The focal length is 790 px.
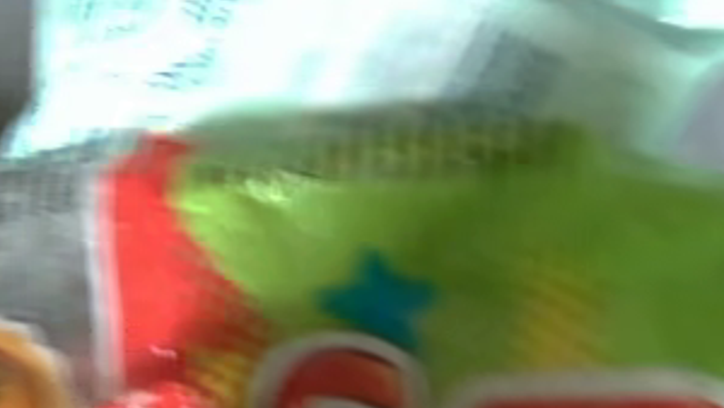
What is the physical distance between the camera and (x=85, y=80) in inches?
3.37

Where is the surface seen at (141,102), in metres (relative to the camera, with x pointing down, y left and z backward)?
(-0.011, 0.024, -0.084)

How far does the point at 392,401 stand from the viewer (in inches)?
2.84

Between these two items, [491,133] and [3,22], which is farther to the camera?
[3,22]

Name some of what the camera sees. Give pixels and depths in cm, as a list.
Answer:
- white printed wrapper [257,1]: 8.1 cm

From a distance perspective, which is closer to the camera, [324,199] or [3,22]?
[324,199]

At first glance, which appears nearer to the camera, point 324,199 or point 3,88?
point 324,199

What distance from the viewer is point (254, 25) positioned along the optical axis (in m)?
0.082

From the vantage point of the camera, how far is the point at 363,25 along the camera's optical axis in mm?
81

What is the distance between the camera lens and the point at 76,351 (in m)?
0.080

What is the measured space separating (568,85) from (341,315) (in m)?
0.033

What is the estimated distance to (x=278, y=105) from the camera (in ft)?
0.273

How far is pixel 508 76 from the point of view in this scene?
82 millimetres

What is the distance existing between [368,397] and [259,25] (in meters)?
0.039

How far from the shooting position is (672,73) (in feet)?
0.277

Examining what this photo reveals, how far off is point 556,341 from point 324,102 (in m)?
0.034

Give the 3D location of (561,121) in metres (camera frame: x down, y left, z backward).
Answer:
(-0.008, -0.020, -0.083)
